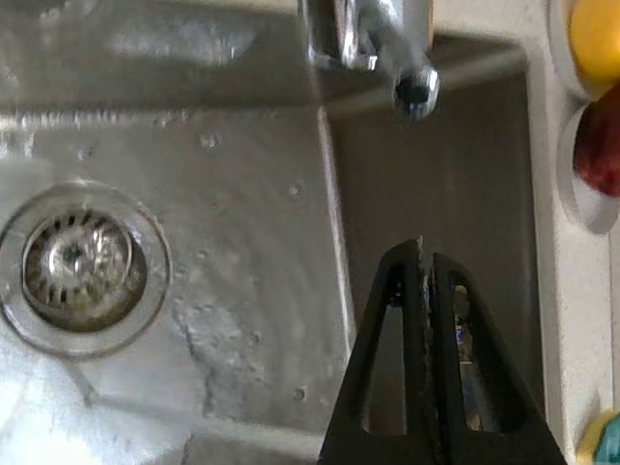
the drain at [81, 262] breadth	12.1 centimeters.
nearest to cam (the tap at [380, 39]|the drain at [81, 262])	The tap.
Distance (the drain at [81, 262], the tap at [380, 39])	30.1 centimeters.
